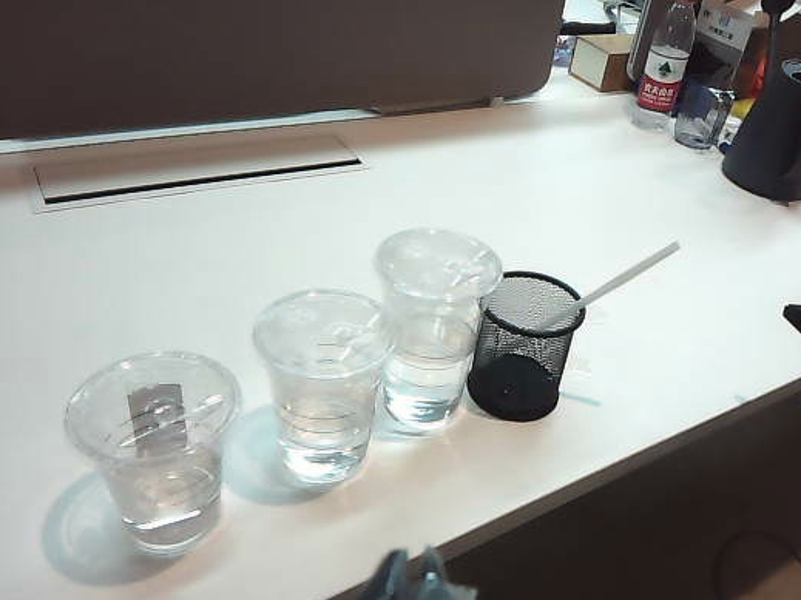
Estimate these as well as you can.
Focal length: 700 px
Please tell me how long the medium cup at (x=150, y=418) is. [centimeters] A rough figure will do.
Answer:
12
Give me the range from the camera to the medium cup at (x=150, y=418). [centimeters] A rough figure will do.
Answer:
42
